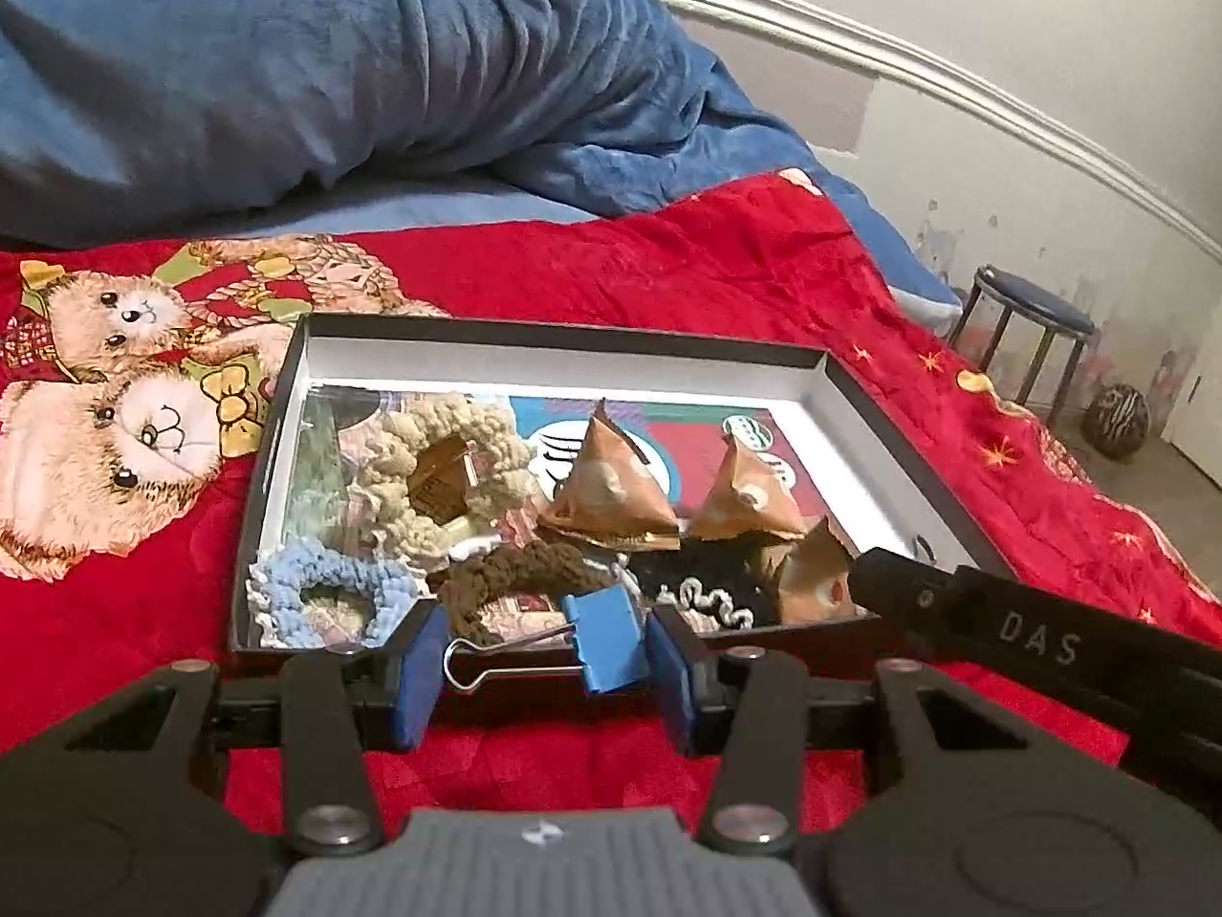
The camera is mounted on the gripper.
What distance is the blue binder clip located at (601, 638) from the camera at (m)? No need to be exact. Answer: 0.14 meters
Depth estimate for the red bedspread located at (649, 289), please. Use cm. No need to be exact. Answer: 57 centimeters
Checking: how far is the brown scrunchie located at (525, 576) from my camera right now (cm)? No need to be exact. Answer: 27 centimeters
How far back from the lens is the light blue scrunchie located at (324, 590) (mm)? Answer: 255 millimeters
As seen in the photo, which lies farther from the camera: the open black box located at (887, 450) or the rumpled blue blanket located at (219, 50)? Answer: The rumpled blue blanket
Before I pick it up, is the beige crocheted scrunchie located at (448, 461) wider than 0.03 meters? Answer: Yes
